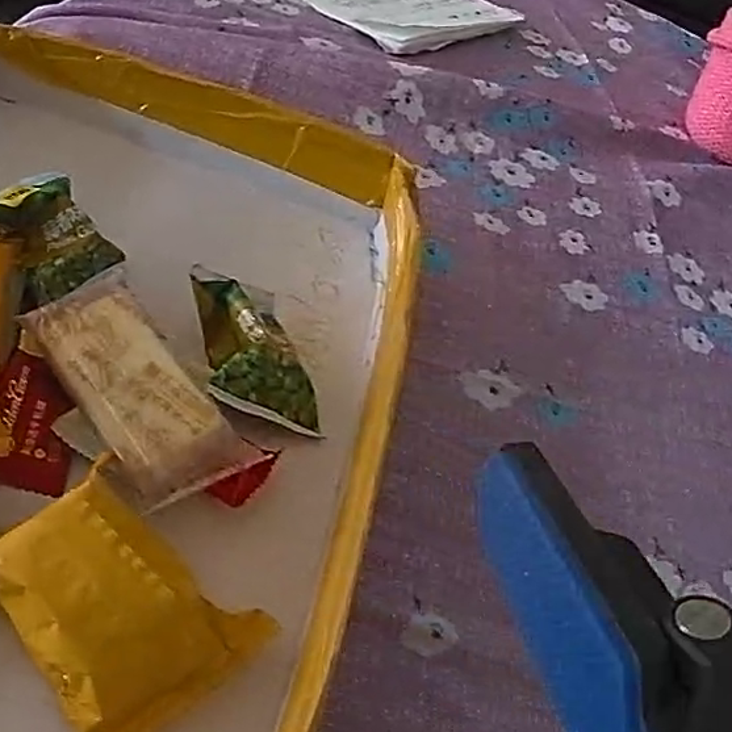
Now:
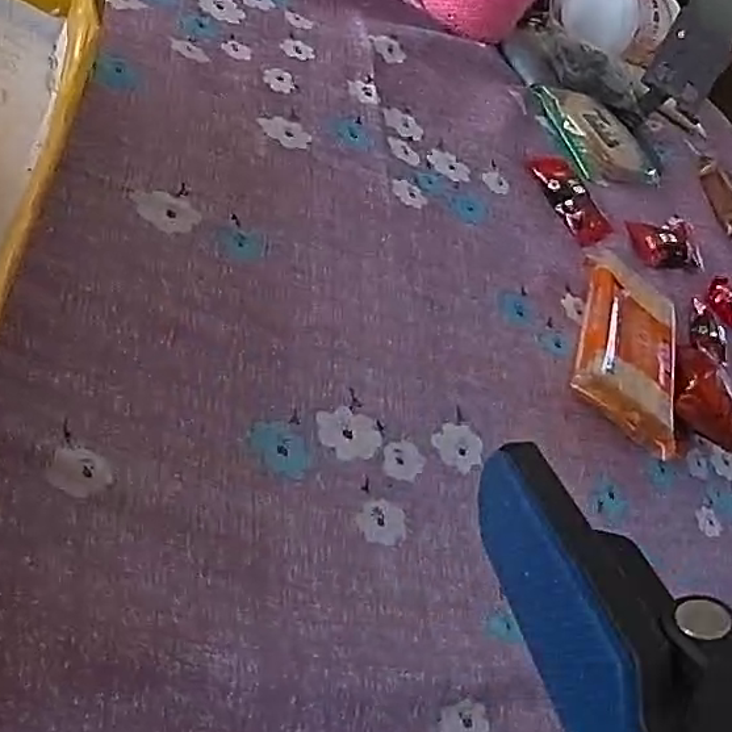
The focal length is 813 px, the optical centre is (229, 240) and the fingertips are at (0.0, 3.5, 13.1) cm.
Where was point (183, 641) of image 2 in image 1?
out of view
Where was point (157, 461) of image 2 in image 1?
[493, 620]
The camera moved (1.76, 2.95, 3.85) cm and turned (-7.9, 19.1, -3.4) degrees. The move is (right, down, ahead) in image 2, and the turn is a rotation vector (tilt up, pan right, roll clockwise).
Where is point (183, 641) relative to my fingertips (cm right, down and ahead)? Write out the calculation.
In image 1: out of view, so can't triangulate
Estimated depth ≈ 20.0 cm
Right of the camera ≈ -1.3 cm
Down from the camera ≈ 10.8 cm
From the fingertips = (right, down, depth) − fingertips = (-1.3, 10.8, 20.0) − (0.0, 3.5, 13.1) = (-1.3, 7.3, 6.9) cm
If I closed now, would that point be between the fingertips? no
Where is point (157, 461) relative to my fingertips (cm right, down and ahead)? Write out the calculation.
In image 1: (493, 620)
Lens distortion: too large to triangulate
Estimated depth ≈ 23.8 cm
Right of the camera ≈ -2.2 cm
Down from the camera ≈ 6.7 cm
From the fingertips = (right, down, depth) − fingertips = (-2.2, 6.7, 23.8) − (0.0, 3.5, 13.1) = (-2.2, 3.2, 10.7) cm
If I closed now, would that point be between the fingertips? no
